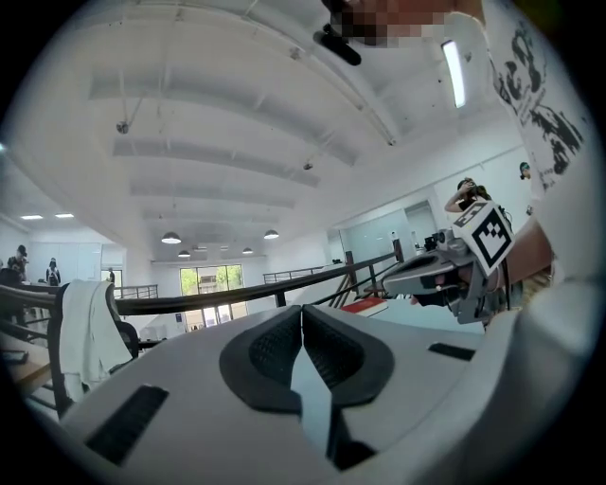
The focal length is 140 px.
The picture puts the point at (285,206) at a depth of 17.5 feet.
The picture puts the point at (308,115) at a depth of 7.3 feet.
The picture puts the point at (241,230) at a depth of 19.1 feet.
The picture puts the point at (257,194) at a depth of 15.0 feet.
